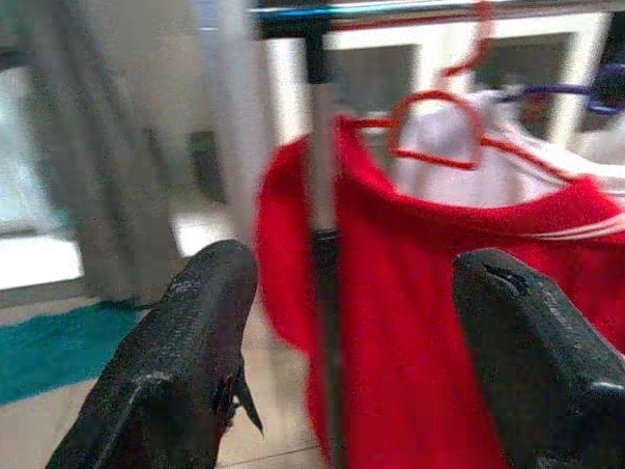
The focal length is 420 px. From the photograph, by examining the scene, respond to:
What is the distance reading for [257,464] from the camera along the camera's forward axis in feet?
3.020

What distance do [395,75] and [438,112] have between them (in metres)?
0.520

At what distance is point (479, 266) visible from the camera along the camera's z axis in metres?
0.088

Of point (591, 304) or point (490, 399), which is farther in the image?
point (591, 304)

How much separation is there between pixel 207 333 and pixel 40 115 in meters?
1.147

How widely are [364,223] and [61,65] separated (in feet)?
3.033

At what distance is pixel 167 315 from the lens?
7.0 centimetres

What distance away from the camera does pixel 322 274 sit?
373 millimetres

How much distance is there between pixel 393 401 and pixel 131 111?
0.952 meters

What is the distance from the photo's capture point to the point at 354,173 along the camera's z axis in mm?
361

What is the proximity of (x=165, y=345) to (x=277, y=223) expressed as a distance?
38.0 centimetres

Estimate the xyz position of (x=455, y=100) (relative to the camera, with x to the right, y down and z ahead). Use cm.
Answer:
(10.9, -10.2, 31.7)

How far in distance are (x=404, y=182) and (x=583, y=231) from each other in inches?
8.34

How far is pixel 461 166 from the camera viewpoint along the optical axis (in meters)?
0.368

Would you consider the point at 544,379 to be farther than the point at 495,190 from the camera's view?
No

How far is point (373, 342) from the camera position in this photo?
1.476ft

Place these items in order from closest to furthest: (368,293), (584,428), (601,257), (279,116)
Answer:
(584,428) → (601,257) → (368,293) → (279,116)

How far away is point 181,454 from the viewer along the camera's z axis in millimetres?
67

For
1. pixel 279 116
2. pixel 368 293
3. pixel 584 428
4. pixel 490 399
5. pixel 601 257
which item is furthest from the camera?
pixel 279 116

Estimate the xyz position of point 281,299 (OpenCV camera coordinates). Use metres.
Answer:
(-0.034, 0.073, 0.476)

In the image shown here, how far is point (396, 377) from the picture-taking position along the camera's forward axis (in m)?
0.465

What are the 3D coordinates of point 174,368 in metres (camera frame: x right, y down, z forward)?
(-0.020, 0.019, 0.061)

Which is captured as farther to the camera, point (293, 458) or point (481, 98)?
point (293, 458)
